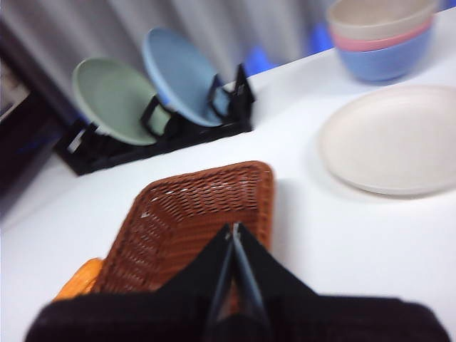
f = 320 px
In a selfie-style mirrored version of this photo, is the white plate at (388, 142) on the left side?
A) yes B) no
A)
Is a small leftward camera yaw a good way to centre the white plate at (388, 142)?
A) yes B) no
B)
